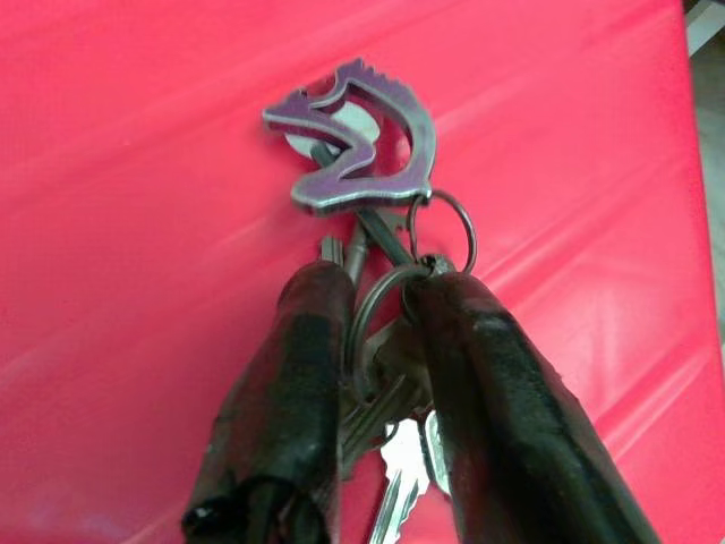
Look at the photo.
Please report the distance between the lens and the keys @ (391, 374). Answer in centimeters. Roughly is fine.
11 centimeters
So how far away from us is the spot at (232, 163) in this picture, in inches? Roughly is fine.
5 inches
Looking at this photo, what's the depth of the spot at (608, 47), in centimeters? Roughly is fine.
16 centimeters
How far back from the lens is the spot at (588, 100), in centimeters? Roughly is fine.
15 centimeters
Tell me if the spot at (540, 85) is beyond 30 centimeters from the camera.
No
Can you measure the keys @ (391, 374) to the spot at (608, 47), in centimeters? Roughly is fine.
14 centimeters
